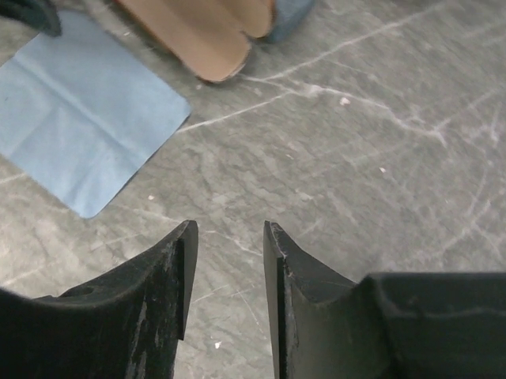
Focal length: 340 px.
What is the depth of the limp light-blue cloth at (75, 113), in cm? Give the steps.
True size ≈ 13.9 cm
Edges: (12, 59), (139, 168)
Apparent size = √((139 - 12)² + (168 - 59)²) = 167 px
Depth = focal length · true size / apparent size = 340 · 13.9 / 167 = 28.3 cm
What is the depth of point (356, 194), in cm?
32.4
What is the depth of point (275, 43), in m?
0.330
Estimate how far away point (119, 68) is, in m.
0.299
